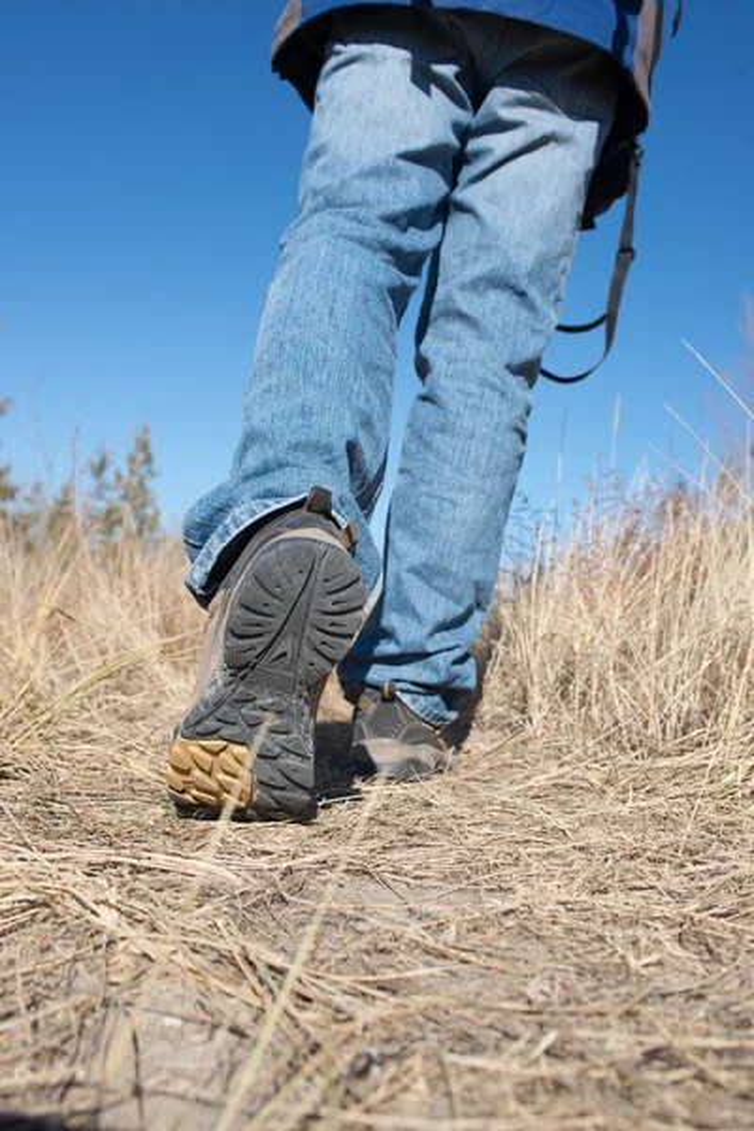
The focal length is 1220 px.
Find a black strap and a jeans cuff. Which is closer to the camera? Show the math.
Black strap: pixel (615, 281), depth ≈ 134.6 cm
Jeans cuff: pixel (230, 534), depth ≈ 95.0 cm
Depths: 95.0 < 134.6
Closer to the camera: jeans cuff
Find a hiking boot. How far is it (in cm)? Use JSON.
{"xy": [270, 668], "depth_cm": 91.6}
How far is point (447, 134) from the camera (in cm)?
110.6
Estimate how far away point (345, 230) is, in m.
1.041
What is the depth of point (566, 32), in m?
1.081
